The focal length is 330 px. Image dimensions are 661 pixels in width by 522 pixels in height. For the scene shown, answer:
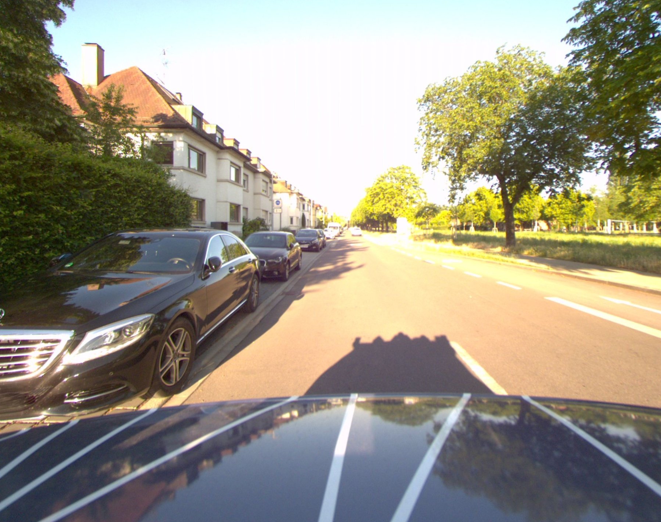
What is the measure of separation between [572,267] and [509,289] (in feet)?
15.9

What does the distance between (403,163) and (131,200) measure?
168 feet

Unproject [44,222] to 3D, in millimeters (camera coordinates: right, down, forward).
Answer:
(-5418, -765, 6757)

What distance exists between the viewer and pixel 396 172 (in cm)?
5533

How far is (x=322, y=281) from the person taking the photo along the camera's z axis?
1042 centimetres

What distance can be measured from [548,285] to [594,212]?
77160 mm

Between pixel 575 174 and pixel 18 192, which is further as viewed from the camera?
pixel 575 174

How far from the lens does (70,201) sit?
737cm

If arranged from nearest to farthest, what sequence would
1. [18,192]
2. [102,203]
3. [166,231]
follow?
[18,192] → [102,203] → [166,231]

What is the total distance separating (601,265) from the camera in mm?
10529

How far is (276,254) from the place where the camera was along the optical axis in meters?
9.85

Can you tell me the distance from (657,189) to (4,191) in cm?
4528

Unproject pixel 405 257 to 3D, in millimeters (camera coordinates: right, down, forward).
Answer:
(4016, -215, 17396)

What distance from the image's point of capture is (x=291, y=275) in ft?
38.9

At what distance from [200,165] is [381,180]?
37427 mm

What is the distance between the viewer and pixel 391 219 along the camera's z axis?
66206 mm

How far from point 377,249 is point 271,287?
49.6ft

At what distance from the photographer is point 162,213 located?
1083 centimetres

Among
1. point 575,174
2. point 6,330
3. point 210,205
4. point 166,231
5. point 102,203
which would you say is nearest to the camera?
point 6,330

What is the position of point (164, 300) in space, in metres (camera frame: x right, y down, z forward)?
(-1.60, 0.37, 3.44)

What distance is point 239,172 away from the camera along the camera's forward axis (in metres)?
26.3

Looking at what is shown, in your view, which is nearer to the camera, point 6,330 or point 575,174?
point 6,330

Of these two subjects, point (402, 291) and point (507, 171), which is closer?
point (402, 291)
